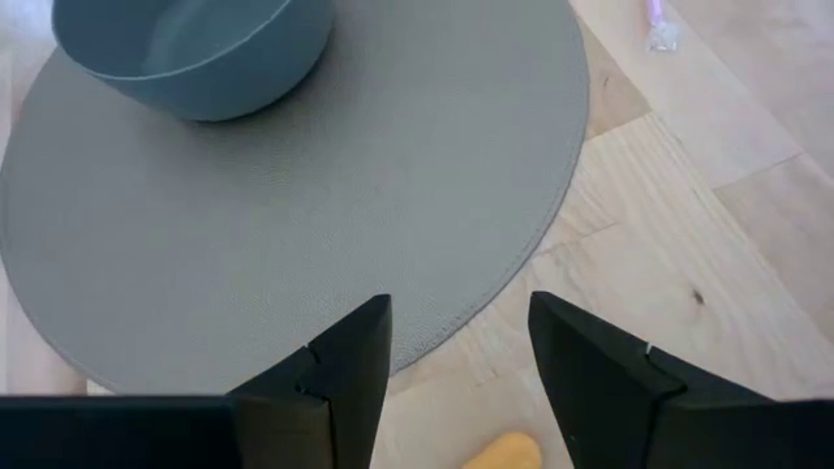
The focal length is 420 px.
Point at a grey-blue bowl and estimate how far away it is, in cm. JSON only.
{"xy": [224, 76], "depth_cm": 21.7}
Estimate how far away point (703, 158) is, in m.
0.209
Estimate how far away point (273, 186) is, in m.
0.245
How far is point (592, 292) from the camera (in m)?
0.196
